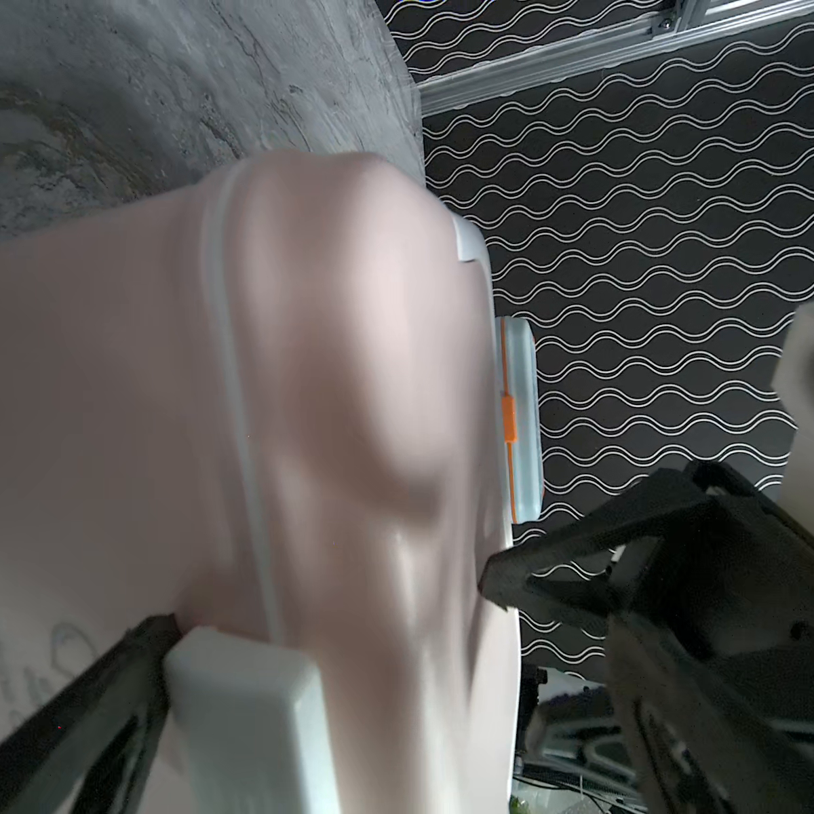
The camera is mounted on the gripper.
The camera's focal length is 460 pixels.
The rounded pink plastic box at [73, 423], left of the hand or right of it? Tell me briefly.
Going by the photo, left.

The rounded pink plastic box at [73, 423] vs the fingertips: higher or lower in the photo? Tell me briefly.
In the photo, the rounded pink plastic box at [73, 423] appears higher than the fingertips.

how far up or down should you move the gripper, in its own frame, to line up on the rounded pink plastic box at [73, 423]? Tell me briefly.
Move 0.037 m up.

